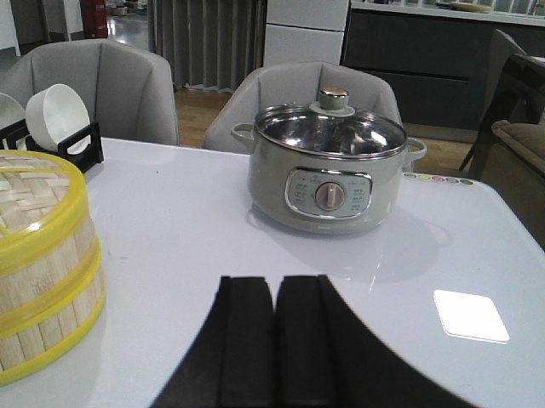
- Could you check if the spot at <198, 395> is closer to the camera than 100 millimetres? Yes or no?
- yes
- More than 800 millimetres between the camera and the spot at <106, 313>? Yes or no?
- no
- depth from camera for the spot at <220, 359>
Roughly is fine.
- roughly 82 millimetres
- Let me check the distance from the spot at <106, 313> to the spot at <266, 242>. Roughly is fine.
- roughly 236 millimetres
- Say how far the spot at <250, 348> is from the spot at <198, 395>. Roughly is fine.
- roughly 17 millimetres
